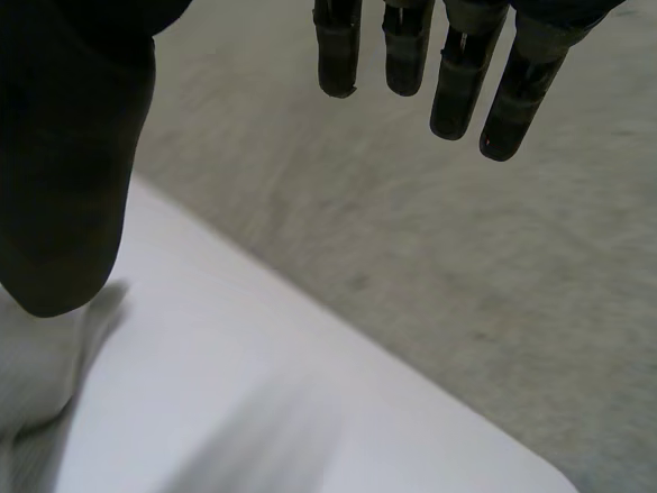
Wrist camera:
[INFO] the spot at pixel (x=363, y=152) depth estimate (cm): 68
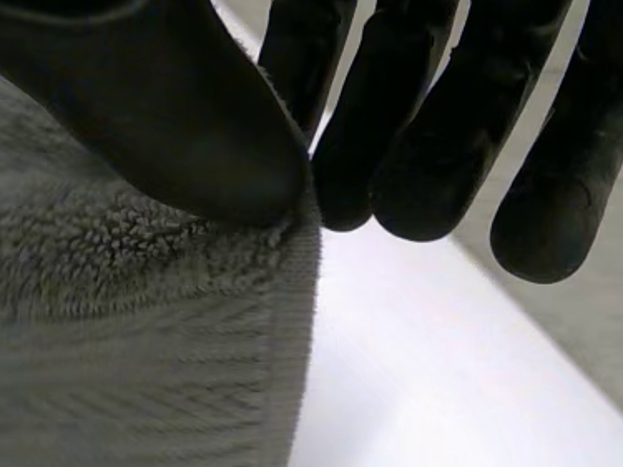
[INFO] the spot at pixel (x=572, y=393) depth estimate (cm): 52
